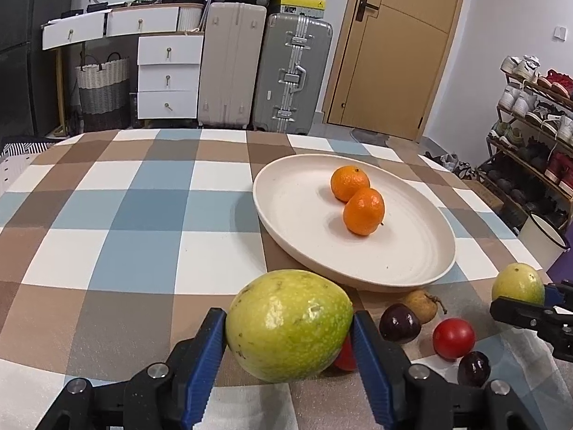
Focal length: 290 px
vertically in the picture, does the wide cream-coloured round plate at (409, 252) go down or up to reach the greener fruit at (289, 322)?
down

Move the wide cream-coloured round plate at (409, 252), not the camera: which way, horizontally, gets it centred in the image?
left

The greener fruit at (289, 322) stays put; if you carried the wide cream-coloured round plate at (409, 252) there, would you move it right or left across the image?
left

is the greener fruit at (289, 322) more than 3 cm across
yes

